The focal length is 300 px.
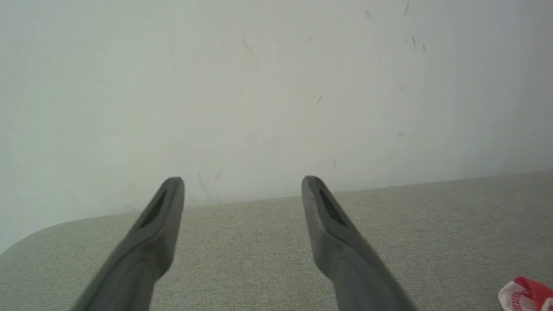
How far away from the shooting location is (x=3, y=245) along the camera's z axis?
0.597 meters

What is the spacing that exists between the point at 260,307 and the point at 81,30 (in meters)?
0.483

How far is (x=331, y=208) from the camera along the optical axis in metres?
0.090

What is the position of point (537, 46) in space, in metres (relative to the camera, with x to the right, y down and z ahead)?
(0.481, -0.202, 0.553)

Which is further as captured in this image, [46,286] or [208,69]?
[208,69]

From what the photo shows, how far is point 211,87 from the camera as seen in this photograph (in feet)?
1.664

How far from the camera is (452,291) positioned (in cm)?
26.9

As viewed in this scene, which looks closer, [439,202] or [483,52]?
[439,202]

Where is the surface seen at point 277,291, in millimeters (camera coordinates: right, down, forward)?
(1, 129, 289)

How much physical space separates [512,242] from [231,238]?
0.990 feet

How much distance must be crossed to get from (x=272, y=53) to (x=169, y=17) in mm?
175

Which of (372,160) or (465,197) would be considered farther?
(372,160)

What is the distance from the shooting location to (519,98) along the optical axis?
23.64 inches

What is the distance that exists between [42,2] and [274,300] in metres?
0.541

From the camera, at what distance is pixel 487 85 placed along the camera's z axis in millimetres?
579

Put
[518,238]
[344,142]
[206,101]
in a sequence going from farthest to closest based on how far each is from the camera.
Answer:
[344,142] > [206,101] > [518,238]

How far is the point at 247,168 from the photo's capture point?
0.598 metres

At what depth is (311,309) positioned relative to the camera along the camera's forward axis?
26.6 centimetres

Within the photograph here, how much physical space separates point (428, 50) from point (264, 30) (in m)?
0.290

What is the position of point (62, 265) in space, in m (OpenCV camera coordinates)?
(-0.282, 0.146, 0.370)

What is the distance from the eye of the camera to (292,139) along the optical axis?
0.578 m

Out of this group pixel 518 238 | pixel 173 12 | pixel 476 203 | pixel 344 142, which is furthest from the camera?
pixel 344 142

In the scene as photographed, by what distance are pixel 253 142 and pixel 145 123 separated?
0.667ft
